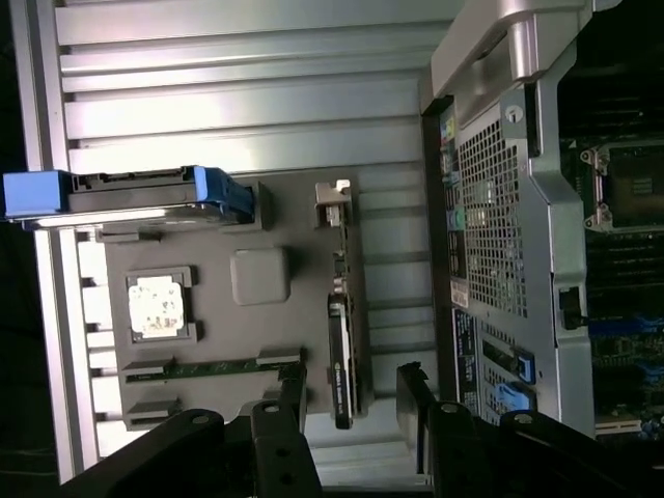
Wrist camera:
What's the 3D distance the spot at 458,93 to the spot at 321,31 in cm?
It comes to 13.8cm.
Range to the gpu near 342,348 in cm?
The depth is 27.9cm.
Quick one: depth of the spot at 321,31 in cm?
Somewhere near 34.9cm.
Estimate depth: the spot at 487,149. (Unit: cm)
Roughly 25.4cm.
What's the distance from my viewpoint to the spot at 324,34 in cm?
I'd estimate 34.9cm.
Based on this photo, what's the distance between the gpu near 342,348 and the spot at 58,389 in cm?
It comes to 26.9cm.
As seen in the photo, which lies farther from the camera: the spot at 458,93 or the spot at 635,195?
Probably the spot at 635,195.
